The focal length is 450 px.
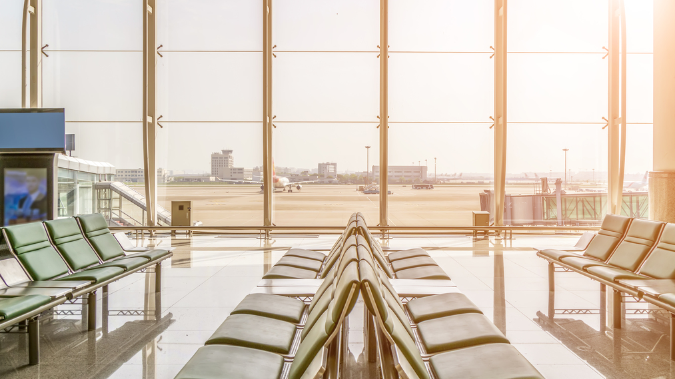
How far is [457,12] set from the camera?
30.6ft

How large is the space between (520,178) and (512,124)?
3.72 feet

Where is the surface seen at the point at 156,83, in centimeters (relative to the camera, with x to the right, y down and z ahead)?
(-364, -213, 923)

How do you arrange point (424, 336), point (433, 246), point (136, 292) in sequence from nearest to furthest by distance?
1. point (424, 336)
2. point (136, 292)
3. point (433, 246)

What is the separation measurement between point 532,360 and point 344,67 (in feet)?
24.1

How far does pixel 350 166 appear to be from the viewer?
9.39m

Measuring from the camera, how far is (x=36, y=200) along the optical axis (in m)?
6.44

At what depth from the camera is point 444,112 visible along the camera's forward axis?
908 centimetres

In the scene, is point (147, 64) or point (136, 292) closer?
point (136, 292)

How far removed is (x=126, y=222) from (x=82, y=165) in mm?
1420

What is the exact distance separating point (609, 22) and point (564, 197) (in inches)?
149

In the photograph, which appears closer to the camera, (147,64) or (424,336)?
(424,336)

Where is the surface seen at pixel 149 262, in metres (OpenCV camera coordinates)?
(-2.01, 0.79, 4.87)

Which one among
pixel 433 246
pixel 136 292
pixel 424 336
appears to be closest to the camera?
pixel 424 336

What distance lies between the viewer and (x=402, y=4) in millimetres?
9190

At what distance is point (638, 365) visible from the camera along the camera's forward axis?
2.95 meters

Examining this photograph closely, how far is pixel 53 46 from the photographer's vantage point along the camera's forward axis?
9284 mm

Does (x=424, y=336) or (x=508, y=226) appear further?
(x=508, y=226)

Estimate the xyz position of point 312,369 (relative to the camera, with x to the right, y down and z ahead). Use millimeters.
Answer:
(-96, 697, 1719)

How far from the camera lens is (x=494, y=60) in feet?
29.8

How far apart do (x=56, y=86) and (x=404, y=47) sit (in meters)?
7.06

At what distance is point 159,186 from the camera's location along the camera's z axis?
928 centimetres

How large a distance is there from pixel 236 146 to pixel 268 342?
7408 millimetres
